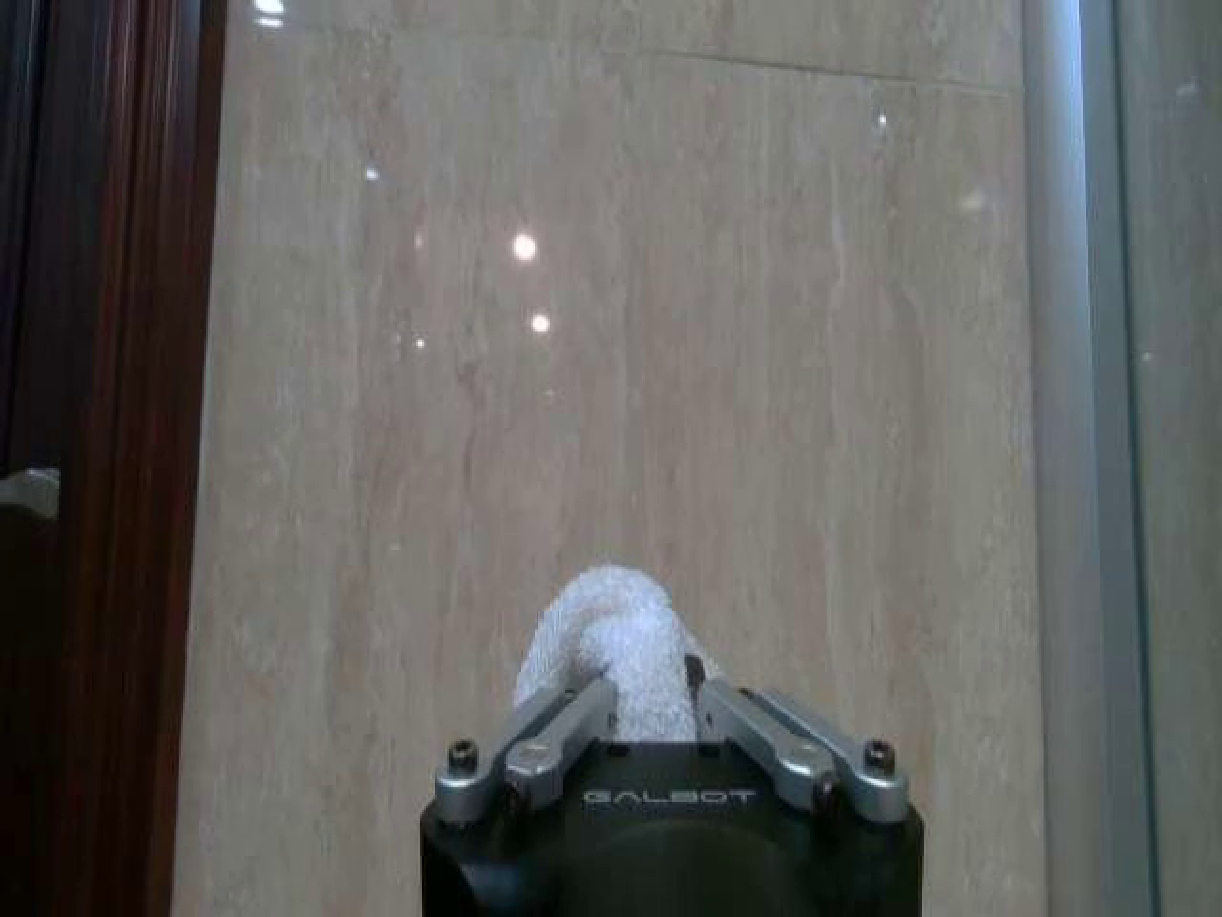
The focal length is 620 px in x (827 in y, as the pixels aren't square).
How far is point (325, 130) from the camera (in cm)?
39.6
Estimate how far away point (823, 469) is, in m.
0.389
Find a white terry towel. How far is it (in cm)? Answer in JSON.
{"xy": [613, 625], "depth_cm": 18.4}
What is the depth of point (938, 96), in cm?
41.6
